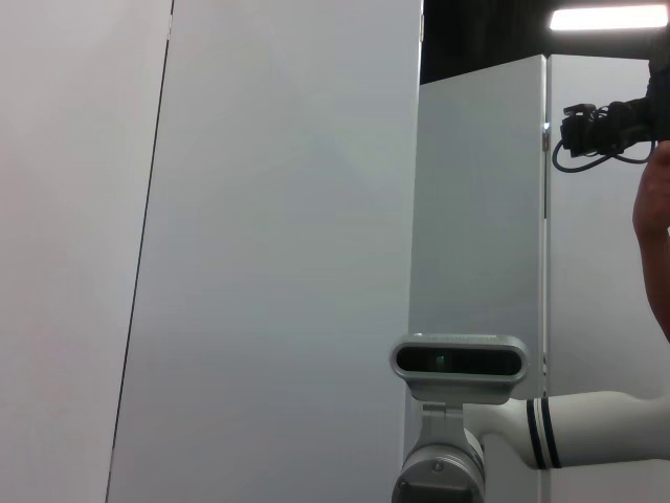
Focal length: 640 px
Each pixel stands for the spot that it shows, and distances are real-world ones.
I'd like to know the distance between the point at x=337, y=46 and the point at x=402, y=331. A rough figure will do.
About 45 centimetres.

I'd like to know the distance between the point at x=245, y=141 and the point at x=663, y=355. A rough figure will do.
About 87 centimetres.

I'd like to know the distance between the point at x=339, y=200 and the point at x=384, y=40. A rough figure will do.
About 26 centimetres.

